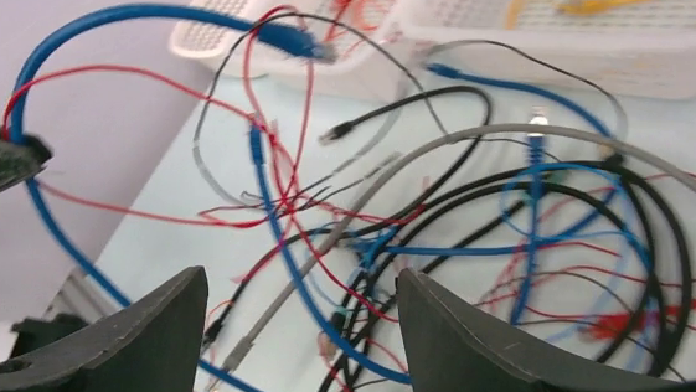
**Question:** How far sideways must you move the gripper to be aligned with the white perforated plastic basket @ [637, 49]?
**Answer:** Right by 8.0 in

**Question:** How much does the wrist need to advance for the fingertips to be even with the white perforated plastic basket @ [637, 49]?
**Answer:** Approximately 7.2 in

